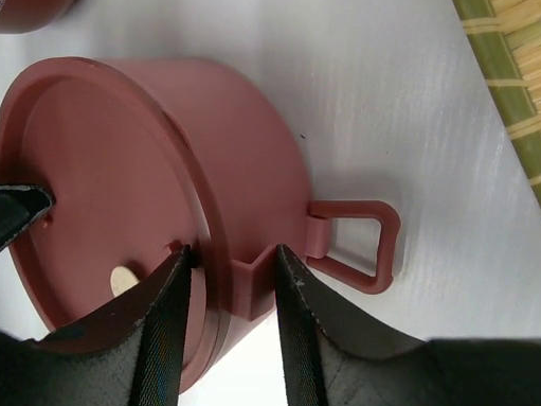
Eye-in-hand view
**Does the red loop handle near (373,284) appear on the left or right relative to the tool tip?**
right

